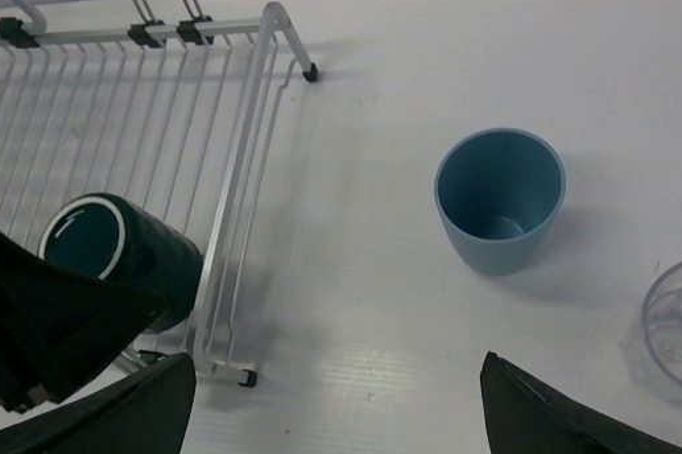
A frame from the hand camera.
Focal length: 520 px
Prompt: Please say distance from gripper finger tip until the dark teal mug at (103, 238). (Unit: m) Just the number.
Response: 0.276

Prompt: Sideways, where's the blue tumbler at (499, 185) compared to the fingertips? (Unit: m)
Response: 0.109 to the right

Prompt: How far into the scene is the blue tumbler at (499, 185), counting from the camera? (Unit: m) Just the number.
Response: 0.375

